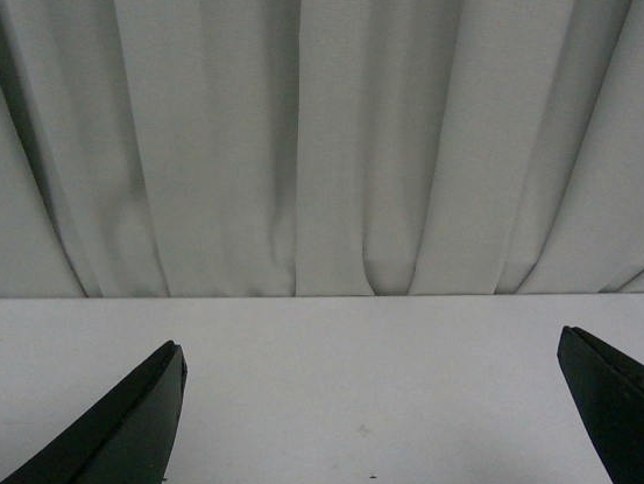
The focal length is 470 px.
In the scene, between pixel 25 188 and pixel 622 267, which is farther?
pixel 622 267

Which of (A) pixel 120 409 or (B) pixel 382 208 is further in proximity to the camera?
(B) pixel 382 208

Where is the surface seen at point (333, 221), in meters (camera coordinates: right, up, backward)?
(0.011, 0.020, -0.452)

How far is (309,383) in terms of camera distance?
17.00 inches

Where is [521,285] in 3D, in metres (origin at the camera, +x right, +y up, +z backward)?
(0.228, -0.049, -0.534)

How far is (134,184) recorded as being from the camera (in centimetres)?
45.5

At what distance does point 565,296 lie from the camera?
539mm

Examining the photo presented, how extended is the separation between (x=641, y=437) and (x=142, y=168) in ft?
1.379

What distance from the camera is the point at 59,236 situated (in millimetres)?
496

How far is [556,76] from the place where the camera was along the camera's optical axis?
38.3 centimetres

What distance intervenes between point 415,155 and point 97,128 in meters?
0.291

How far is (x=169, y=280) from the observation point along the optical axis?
520 millimetres

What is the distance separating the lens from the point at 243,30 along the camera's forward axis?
361mm

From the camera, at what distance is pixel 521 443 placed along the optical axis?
37.7 cm

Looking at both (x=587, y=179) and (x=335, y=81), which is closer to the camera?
(x=335, y=81)

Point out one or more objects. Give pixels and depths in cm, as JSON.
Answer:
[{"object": "pale curtain", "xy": [325, 131], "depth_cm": 39.0}, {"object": "white table", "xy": [360, 397], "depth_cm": 41.9}]

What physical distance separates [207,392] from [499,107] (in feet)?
1.160

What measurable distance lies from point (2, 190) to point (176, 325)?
8.51 inches
